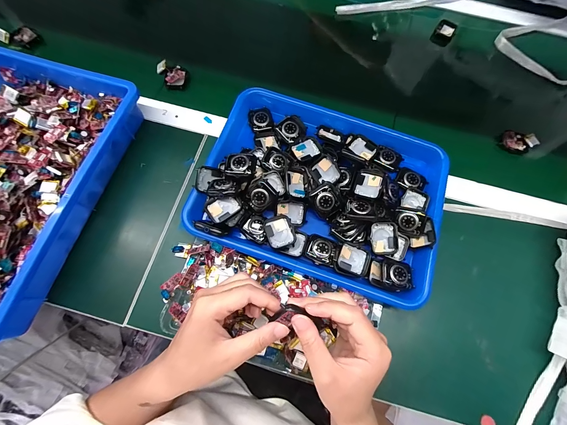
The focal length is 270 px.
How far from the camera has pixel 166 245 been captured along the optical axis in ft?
1.244

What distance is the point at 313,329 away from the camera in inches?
9.07

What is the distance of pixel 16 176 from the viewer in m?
0.372

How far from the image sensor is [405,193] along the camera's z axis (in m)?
0.378

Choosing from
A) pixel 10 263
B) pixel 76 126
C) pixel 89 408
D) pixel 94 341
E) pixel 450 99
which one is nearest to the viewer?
pixel 89 408

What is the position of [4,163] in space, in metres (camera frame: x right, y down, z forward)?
(-0.398, -0.069, 0.378)

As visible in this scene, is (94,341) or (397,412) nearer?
(397,412)

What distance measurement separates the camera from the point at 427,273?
33.1 cm

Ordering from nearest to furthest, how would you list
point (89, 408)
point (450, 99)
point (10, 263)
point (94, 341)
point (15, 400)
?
point (89, 408) < point (10, 263) < point (15, 400) < point (94, 341) < point (450, 99)

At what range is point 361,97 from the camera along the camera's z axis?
0.987 m

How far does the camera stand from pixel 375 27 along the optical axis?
29.53 inches

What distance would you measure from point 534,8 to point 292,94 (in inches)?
25.64

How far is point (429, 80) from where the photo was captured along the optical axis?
85.7 centimetres

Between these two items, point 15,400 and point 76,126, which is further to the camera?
point 15,400

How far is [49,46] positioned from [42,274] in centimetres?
52.3

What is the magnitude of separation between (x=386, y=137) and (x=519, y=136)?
0.235 metres

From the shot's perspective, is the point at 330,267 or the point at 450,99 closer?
the point at 330,267

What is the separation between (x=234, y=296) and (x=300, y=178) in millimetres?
194

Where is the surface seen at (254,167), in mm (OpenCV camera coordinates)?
(-39, -60, 350)

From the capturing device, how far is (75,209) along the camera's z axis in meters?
0.340

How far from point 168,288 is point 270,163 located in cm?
21.0

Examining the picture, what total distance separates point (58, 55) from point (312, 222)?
0.692 m

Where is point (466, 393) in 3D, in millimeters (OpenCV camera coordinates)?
(227, 225, 330)
